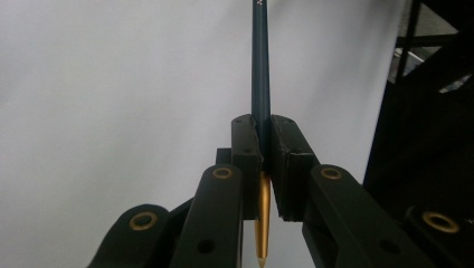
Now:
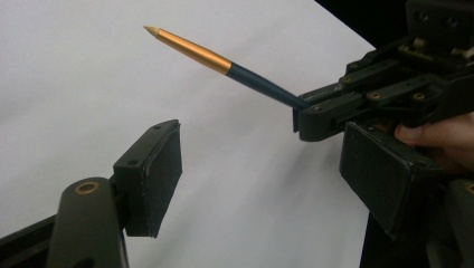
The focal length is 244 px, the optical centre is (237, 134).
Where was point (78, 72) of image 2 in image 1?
[41, 39]
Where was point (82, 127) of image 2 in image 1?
[69, 101]
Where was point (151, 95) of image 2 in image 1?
[127, 47]
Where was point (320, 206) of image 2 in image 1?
[325, 126]
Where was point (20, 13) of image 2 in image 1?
out of view
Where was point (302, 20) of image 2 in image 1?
out of view
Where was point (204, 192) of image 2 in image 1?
[205, 138]
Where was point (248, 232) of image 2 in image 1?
hidden
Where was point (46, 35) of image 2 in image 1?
out of view
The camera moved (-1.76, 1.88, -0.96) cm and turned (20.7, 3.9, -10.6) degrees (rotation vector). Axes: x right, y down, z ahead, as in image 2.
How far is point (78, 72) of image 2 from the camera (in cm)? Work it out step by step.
Same point in image 1: (41, 39)
Lens distortion: small
Corrected for the turn = (41, 39) rotated by (-20.7, -3.9, 10.6) degrees = (45, 95)
Shift in x = 45 − 78 = -33 px
Pixels from centre = 45 − 237 = -192 px
Depth = (focal length × move right − pixels from centre × move ahead) / shift = (244 × (-1.76) − (-192) × (-0.96)) / (-33) = (-429.44 − 184.32) / (-33) = -613.76 / (-33) = 18.6 cm
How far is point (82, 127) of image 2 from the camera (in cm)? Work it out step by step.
Same point in image 1: (69, 101)
Lens distortion: small
Corrected for the turn = (69, 101) rotated by (-20.7, -3.9, 10.6) degrees = (46, 157)
Shift in x = 46 − 82 = -36 px
Pixels from centre = 46 − 237 = -191 px
Depth = (focal length × move right − pixels from centre × move ahead) / shift = (244 × (-1.76) − (-191) × (-0.96)) / (-36) = (-429.44 − 183.36) / (-36) = -612.8 / (-36) = 17.0 cm
